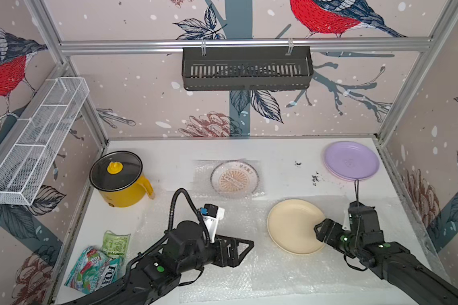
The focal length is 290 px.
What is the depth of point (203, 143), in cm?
125.3
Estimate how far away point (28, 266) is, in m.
0.823
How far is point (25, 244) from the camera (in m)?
0.812
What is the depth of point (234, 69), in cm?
107.6
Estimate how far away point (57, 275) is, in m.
0.923
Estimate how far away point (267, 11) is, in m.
0.902
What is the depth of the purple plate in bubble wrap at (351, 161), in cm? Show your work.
Edge pixels: (323, 161), (379, 161)
Actual span ~ 20.8 cm
Apparent span = 379 - 323 = 56 px
Distance from the camera = focal length * actual span / apparent span = 290 * 20.8 / 56 = 107.7 cm
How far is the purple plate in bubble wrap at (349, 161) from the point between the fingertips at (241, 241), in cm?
60.5
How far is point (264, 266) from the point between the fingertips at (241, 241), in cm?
15.5
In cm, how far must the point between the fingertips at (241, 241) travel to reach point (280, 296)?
21.0
